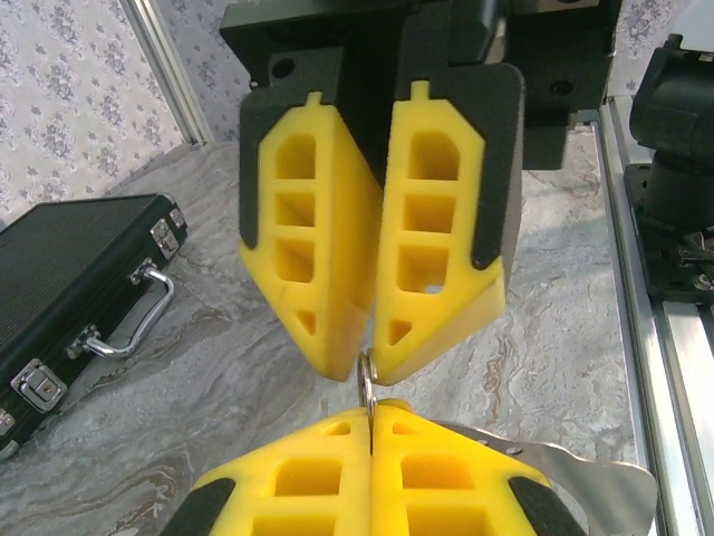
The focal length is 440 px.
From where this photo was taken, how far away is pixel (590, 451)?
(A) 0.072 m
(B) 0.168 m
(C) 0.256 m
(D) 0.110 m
(C)
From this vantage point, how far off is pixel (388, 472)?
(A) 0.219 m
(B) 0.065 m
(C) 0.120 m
(B)
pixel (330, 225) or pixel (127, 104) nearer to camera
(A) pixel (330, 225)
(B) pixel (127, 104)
(A)
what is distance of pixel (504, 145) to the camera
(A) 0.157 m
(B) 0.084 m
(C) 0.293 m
(B)
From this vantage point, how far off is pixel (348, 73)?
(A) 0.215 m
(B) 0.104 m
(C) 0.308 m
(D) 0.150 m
(B)
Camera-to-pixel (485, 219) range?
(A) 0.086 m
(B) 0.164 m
(A)
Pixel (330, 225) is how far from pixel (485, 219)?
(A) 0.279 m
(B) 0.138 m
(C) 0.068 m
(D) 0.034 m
(D)
